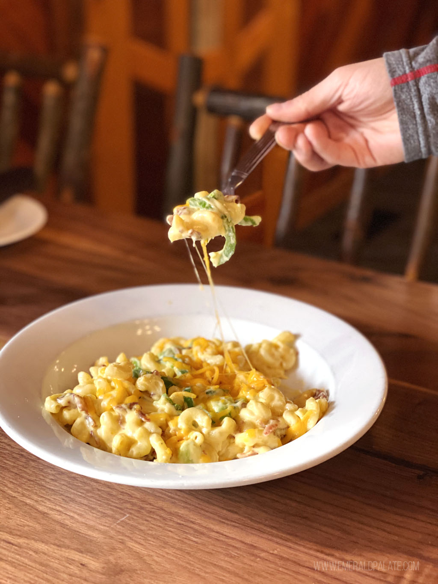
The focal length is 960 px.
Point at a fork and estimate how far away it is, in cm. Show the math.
Pixel: (253, 156)
Edges: (223, 193), (309, 118)
Size in pixels = sqrt((309 - 223)^2 + (193 - 118)^2) = 114 px
Real size: about 8.0 cm
Distance from the camera = focal length * real size / size in pixels = 960 * 8.0 / 114 = 67.4 cm
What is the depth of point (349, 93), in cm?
72.5
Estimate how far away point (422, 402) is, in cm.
61.5
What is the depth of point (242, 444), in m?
0.546
